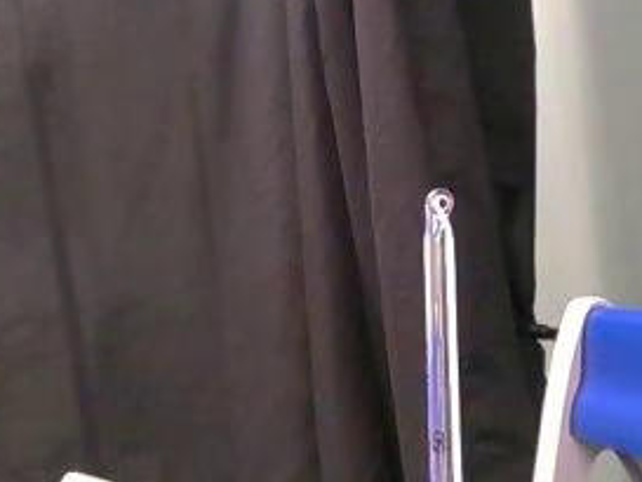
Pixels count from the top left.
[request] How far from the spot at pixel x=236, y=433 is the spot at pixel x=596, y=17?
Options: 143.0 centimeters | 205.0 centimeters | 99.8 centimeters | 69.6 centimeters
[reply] 69.6 centimeters
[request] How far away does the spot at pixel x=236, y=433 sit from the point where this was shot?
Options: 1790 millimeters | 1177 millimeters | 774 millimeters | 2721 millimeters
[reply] 1177 millimeters
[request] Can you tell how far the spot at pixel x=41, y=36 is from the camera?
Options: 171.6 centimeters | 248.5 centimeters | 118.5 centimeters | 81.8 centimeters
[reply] 118.5 centimeters
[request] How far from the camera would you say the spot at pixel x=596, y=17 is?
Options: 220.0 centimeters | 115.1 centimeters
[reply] 115.1 centimeters
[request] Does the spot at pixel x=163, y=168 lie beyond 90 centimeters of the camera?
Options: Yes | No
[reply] Yes
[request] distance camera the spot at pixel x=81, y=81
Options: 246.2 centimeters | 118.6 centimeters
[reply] 118.6 centimeters
